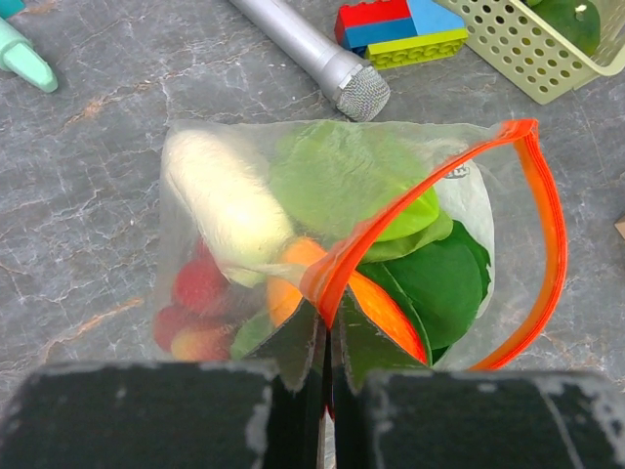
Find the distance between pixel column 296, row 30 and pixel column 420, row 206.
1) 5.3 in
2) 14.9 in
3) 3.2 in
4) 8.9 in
4) 8.9 in
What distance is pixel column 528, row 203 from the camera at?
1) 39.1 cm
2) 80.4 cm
1) 39.1 cm
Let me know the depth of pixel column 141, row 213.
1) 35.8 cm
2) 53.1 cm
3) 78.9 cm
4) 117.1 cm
1) 35.8 cm
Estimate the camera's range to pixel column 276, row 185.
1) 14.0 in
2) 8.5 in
2) 8.5 in
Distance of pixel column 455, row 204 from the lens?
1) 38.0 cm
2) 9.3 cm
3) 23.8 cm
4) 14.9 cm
3) 23.8 cm
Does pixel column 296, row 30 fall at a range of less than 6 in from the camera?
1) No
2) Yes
1) No
